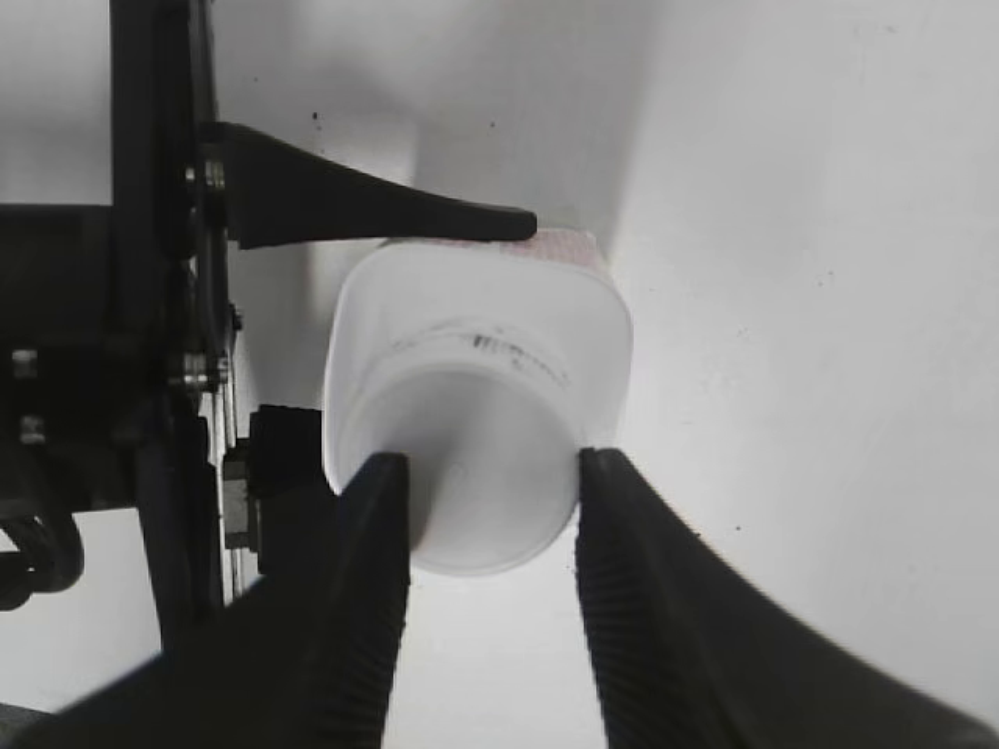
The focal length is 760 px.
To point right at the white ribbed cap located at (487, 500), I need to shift 0.001m left and 0.002m up.
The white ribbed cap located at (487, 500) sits 0.119m from the camera.
